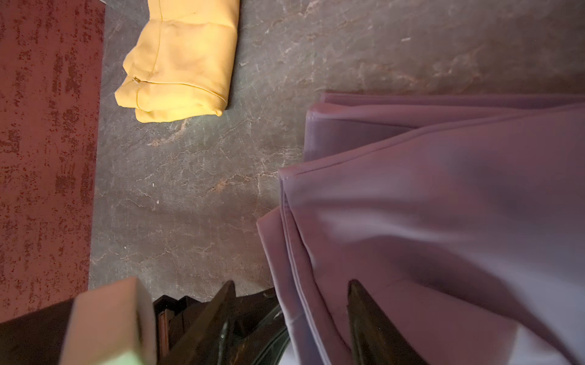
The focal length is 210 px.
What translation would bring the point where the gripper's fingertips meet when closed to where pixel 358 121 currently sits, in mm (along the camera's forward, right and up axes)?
(70, 57, 92)

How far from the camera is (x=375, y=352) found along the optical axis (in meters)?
0.068

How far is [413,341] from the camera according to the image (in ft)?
0.355

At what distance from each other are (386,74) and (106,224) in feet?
1.806

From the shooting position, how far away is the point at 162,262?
0.325m

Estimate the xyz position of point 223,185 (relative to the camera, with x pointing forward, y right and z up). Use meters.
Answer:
(0.261, -0.082, -0.011)

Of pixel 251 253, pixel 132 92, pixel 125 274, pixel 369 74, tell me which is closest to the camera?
pixel 369 74

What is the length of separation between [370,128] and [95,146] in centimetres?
62.9

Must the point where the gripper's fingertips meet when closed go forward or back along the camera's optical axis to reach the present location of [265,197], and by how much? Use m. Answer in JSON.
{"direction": "forward", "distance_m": 0.134}

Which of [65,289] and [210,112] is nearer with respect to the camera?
[210,112]

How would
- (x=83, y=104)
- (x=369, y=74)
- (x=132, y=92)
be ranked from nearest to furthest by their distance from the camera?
(x=369, y=74) → (x=132, y=92) → (x=83, y=104)

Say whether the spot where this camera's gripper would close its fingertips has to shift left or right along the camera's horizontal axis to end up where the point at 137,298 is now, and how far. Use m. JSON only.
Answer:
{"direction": "left", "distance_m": 0.061}

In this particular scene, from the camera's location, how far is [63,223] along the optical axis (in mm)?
460

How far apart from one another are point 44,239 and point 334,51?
65.7cm

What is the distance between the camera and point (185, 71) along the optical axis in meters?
0.244

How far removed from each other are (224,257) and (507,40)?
1.025 ft

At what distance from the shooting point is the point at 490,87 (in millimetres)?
138

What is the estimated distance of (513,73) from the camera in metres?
0.133

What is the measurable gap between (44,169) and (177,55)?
425 mm

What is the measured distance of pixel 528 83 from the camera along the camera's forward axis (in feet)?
0.425

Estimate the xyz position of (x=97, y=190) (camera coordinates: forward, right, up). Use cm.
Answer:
(44.9, -41.8, -2.7)

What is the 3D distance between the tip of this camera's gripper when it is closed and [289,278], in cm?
3.4

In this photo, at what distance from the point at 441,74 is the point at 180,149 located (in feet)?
1.033

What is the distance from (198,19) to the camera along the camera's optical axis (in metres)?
0.251

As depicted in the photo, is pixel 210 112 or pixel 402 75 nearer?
pixel 402 75

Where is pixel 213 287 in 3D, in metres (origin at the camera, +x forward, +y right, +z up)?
(0.267, -0.097, -0.134)

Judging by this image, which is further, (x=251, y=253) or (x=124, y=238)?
(x=124, y=238)
